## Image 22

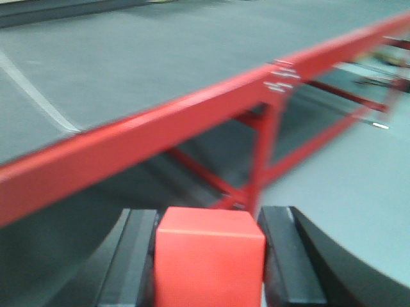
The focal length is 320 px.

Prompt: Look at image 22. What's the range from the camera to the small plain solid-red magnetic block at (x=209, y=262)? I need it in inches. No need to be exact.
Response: 4 inches.

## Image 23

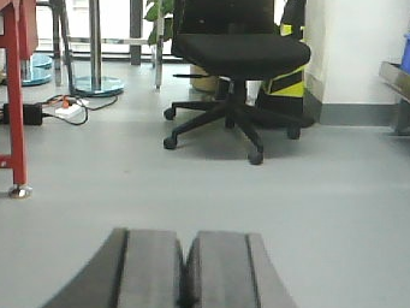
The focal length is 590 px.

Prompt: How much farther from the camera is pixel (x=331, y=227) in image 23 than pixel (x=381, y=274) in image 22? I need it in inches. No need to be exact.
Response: 75 inches.

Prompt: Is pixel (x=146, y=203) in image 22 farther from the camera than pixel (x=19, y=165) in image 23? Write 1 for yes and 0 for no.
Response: 0

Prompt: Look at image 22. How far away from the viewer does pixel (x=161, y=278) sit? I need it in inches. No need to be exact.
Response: 4 inches.

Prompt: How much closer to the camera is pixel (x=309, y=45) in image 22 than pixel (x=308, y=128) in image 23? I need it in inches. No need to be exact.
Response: 71 inches.

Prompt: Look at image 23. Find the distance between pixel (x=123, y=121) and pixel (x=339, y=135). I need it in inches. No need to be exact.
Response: 40 inches.

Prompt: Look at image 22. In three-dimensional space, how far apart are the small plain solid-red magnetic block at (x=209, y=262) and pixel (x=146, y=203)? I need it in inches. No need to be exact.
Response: 61 inches.

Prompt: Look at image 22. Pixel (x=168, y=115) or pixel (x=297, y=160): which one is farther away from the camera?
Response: Pixel (x=297, y=160).

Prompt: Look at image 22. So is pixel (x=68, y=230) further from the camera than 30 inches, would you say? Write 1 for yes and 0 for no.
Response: 1

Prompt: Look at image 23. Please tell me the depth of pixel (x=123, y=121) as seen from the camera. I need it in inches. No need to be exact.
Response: 110 inches.

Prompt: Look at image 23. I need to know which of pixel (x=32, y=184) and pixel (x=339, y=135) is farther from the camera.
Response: Pixel (x=339, y=135).

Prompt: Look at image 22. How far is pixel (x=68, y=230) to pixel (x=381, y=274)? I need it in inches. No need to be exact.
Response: 64 inches.

